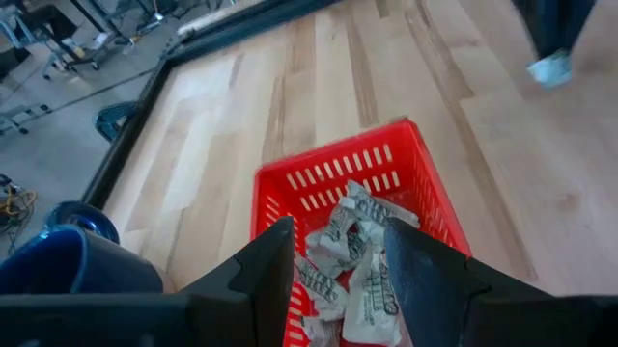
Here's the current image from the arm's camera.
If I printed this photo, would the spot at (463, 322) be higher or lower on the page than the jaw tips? lower
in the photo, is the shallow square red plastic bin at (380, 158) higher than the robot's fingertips yes
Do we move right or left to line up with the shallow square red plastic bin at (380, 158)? right
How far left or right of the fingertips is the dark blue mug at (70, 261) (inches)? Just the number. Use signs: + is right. -7
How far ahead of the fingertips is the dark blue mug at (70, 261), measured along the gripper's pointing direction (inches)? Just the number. 4
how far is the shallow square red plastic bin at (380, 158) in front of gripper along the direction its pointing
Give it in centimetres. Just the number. 11
